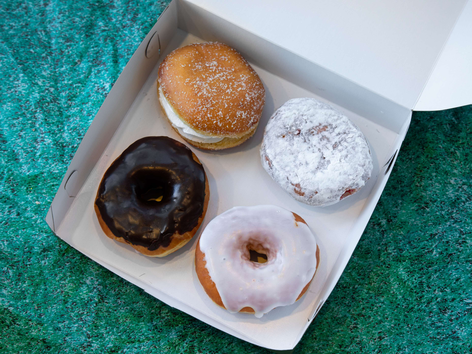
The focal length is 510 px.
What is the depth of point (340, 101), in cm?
42.2
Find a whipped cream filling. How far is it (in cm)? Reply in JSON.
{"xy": [182, 125], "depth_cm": 39.4}
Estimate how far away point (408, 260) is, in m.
0.416
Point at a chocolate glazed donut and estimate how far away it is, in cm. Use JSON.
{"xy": [153, 196], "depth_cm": 41.0}
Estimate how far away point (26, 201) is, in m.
0.393
